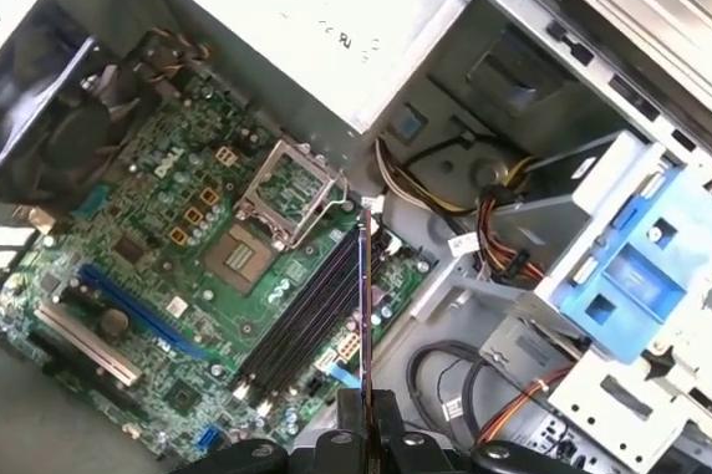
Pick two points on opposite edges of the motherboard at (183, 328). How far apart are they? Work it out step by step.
True size ~ 24.6 cm
Opposite edges: (113, 421), (313, 157)
Size in pixels = sqrt((313 - 113)**2 + (421 - 157)**2) = 331 px
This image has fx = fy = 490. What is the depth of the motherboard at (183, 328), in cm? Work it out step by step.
Distance = focal length * true size / size in pixels = 490 * 24.6 / 331 = 36.4 cm
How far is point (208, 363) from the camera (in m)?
0.368
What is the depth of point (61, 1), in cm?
21.3
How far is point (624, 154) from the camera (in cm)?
22.3
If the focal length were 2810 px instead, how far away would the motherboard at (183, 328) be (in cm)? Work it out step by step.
Distance = focal length * true size / size in pixels = 2810 * 24.6 / 331 = 208.8 cm
